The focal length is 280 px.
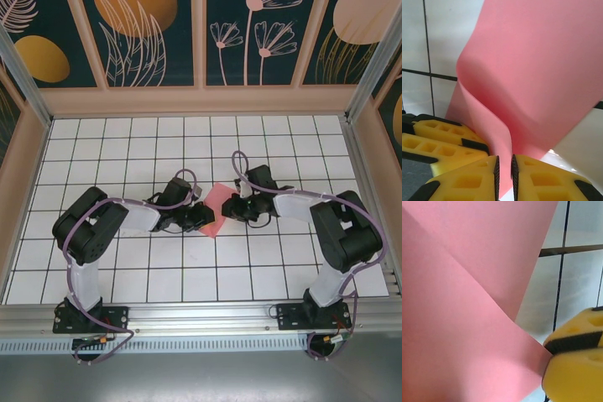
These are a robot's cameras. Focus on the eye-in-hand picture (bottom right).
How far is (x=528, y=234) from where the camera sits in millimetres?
128

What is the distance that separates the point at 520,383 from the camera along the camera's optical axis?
5.22 inches

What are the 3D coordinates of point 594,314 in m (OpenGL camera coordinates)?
(0.041, -0.006, -0.130)

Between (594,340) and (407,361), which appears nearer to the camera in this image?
(407,361)

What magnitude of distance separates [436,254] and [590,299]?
0.610 ft

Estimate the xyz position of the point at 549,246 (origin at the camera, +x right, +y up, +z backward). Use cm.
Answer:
(2.4, 2.8, -15.0)

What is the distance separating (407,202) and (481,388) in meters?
0.073

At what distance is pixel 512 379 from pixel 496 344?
0.025m

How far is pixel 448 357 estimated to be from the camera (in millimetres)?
89

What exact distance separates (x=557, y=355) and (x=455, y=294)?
4.6cm

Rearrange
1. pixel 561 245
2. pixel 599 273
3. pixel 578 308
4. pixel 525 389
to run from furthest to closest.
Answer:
pixel 599 273 → pixel 578 308 → pixel 561 245 → pixel 525 389

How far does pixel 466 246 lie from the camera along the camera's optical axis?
0.303ft

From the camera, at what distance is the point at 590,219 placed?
199mm

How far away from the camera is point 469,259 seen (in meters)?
0.095

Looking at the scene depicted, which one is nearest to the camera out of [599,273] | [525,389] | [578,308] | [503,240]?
[503,240]

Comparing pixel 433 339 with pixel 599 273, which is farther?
pixel 599 273

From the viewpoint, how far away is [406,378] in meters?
0.076

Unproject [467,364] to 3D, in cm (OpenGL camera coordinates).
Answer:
(-1.3, -2.3, -9.8)

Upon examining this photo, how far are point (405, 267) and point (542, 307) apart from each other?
0.327 ft

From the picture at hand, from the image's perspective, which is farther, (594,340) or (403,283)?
(594,340)

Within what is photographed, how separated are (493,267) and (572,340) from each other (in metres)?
0.042

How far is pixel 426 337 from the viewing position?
0.080 meters

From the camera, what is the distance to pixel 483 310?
0.102 meters
